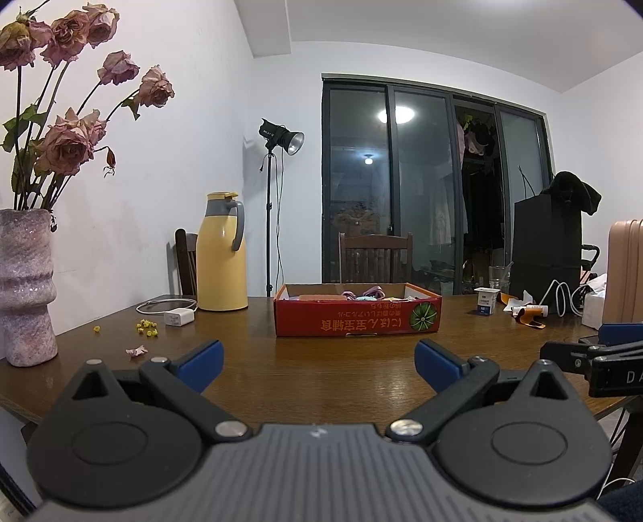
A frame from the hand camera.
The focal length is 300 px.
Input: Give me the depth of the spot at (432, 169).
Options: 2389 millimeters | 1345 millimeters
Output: 2389 millimeters
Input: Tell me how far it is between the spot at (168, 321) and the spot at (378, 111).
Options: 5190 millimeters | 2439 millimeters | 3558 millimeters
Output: 2439 millimeters
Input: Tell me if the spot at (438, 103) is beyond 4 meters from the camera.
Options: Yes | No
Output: No
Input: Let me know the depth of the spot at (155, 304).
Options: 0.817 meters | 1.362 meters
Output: 0.817 meters
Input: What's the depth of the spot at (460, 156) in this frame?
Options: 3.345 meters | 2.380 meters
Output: 2.380 meters
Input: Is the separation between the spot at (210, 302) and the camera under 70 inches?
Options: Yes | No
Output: Yes
